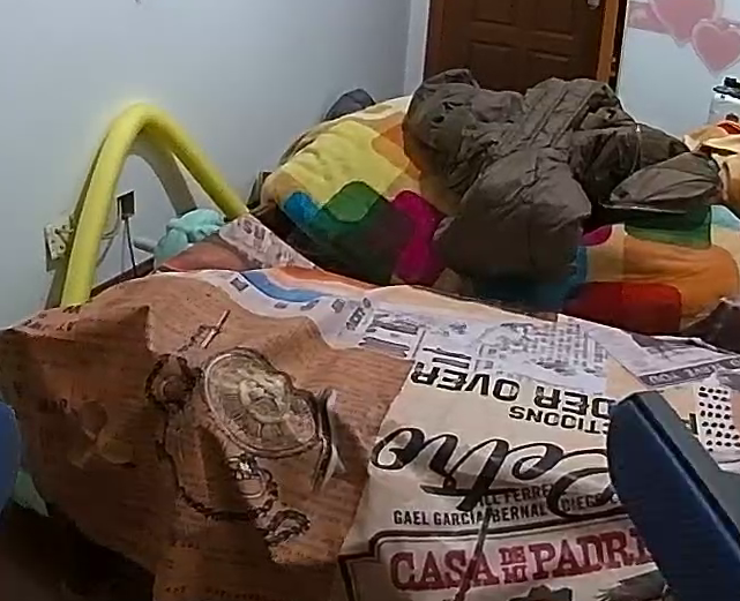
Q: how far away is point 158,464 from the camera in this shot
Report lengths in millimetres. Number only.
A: 699
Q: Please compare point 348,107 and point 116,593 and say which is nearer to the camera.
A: point 116,593
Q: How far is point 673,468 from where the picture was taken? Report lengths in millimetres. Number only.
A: 101
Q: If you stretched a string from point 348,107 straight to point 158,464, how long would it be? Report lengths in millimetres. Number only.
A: 2299
